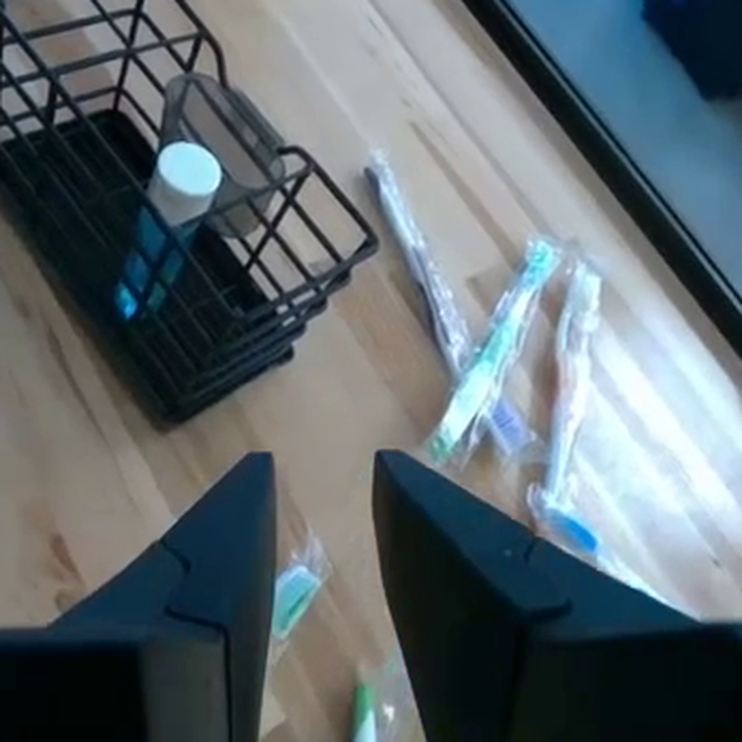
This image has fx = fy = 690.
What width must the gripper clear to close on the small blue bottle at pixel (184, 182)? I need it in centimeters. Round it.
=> Approximately 2 cm.
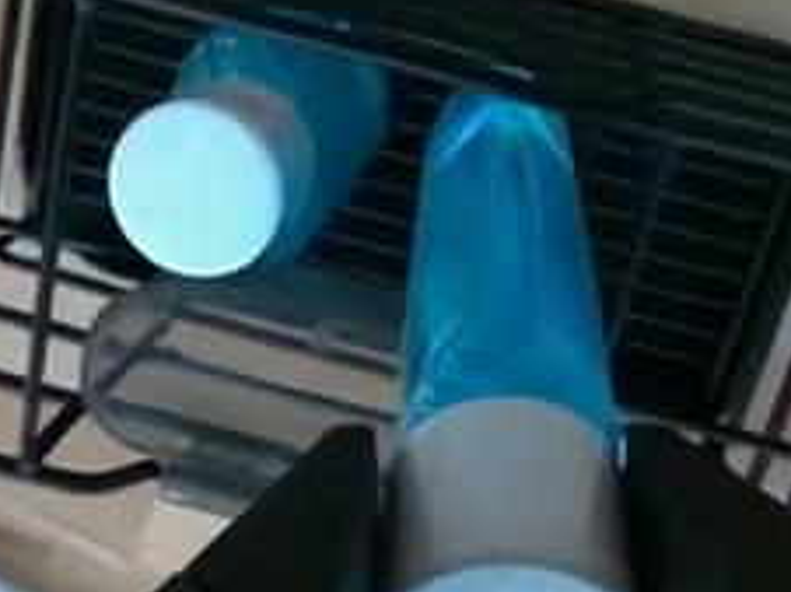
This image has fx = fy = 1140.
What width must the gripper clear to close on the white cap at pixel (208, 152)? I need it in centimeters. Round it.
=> Approximately 2 cm.
